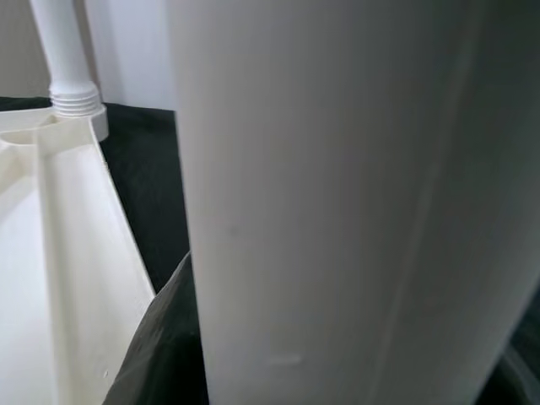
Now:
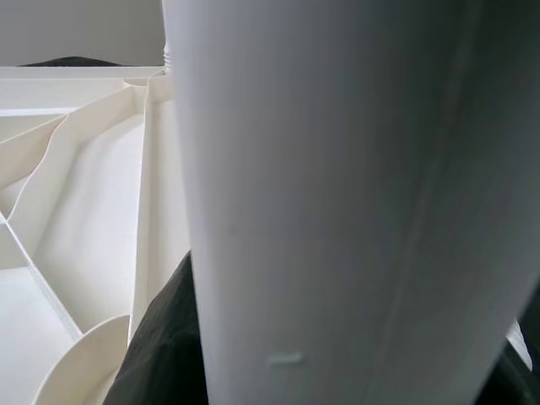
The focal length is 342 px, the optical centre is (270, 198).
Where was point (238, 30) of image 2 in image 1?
out of view
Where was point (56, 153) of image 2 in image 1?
out of view
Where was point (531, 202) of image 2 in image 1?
out of view
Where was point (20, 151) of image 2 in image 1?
out of view
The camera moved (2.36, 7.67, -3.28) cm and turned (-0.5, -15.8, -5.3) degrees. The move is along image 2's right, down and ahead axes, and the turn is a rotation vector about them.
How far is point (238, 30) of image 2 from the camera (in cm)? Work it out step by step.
Same point in image 1: out of view, so can't triangulate
Estimated depth ≈ 5.2 cm
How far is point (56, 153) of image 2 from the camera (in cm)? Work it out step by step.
Same point in image 1: out of view, so can't triangulate
Estimated depth ≈ 35.0 cm
